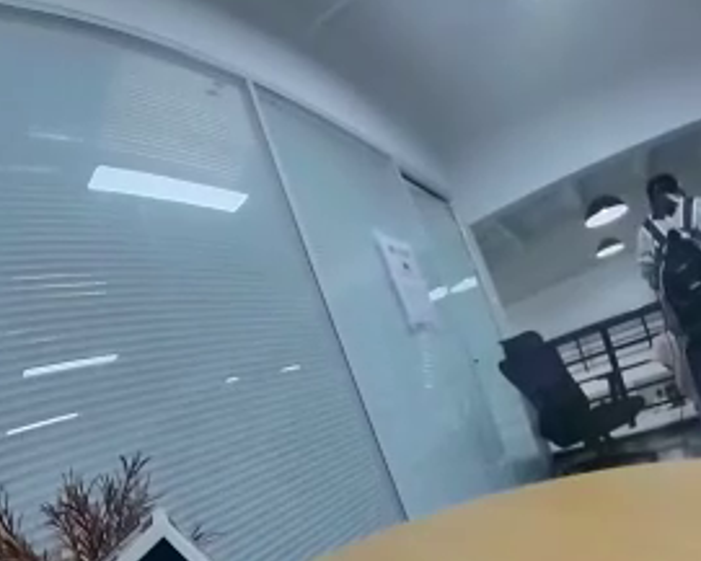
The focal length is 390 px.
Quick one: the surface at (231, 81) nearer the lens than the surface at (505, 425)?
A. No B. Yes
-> B
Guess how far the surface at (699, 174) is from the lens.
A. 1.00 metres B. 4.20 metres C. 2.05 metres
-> B
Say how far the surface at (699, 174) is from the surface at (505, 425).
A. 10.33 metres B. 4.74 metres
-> B
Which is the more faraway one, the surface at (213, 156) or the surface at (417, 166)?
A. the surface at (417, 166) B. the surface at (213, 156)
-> A
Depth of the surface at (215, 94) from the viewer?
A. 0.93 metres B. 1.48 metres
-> B
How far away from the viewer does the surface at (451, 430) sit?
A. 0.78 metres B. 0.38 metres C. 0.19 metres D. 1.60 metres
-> D
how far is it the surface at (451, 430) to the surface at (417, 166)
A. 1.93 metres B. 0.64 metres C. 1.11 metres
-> A
